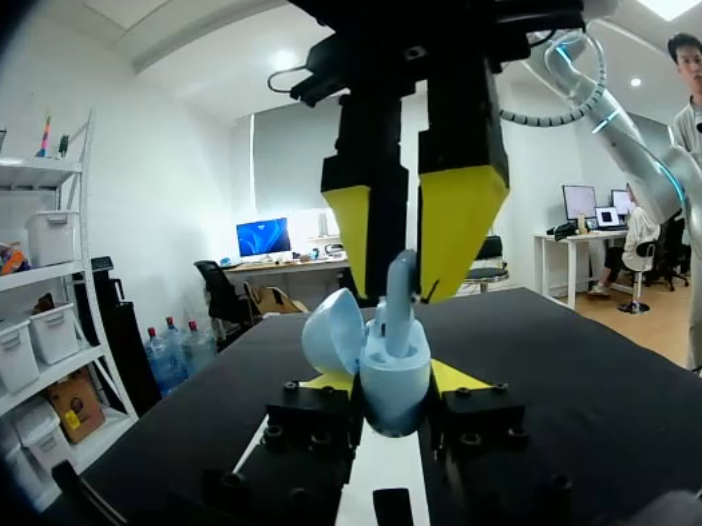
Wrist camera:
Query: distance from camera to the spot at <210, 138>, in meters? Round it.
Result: 2.6 m.
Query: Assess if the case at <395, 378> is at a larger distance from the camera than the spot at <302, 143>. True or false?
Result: False.
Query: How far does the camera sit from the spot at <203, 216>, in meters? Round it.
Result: 2.6 m.
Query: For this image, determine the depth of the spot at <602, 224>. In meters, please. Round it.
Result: 2.0 m.
